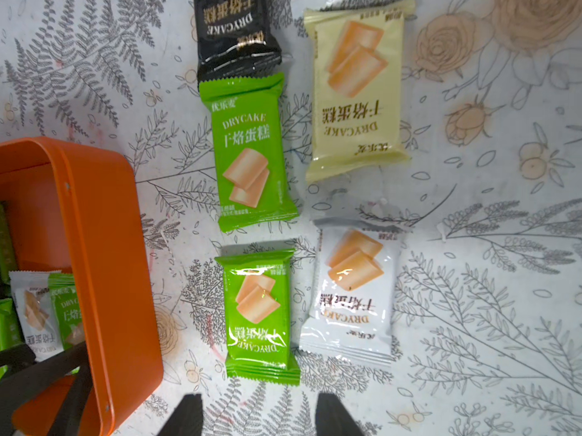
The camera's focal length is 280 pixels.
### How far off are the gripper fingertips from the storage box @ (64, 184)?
about 0.149 m

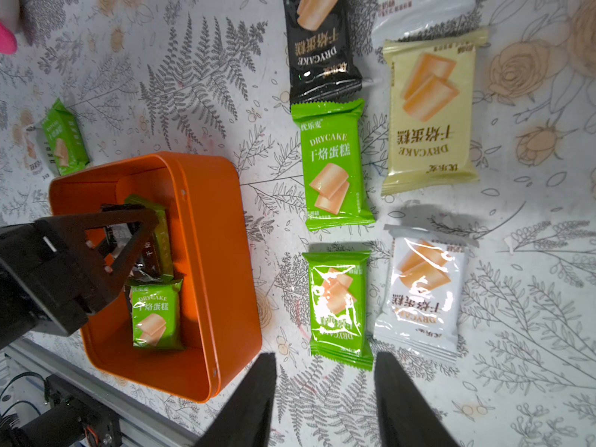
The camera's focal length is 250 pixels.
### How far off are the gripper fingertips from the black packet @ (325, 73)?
about 0.154 m

